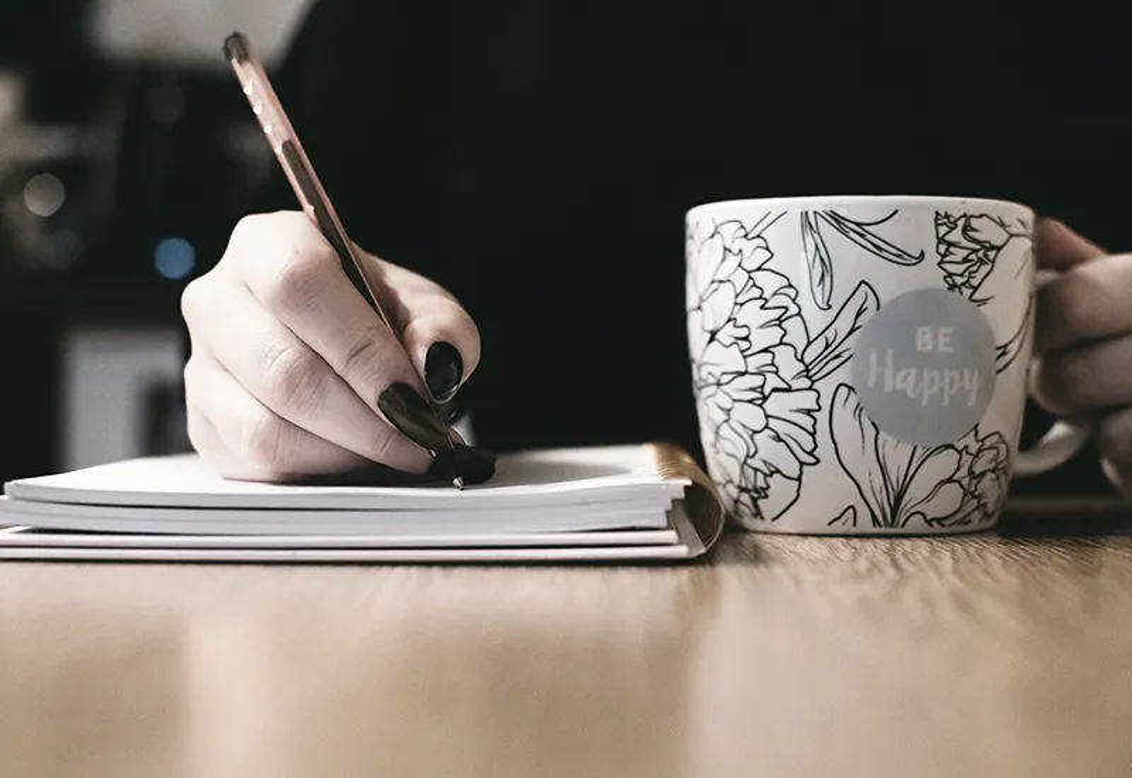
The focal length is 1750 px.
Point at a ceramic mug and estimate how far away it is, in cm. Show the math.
Location: (866, 361)
Endpoints: (688, 273), (1067, 457)
Apparent size = √((1067 - 688)² + (457 - 273)²) = 421 px
Actual size ≈ 11.1 cm
Depth = focal length · actual size / apparent size = 1750 · 11.1 / 421 = 46.1 cm
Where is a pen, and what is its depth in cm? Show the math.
Location: (309, 186)
Endpoints: (228, 37), (461, 487)
Apparent size = √((461 - 228)² + (487 - 37)²) = 507 px
Actual size ≈ 13.1 cm
Depth = focal length · actual size / apparent size = 1750 · 13.1 / 507 = 45.2 cm
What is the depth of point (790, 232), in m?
0.46
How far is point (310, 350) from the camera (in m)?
0.46
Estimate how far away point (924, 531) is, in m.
0.47
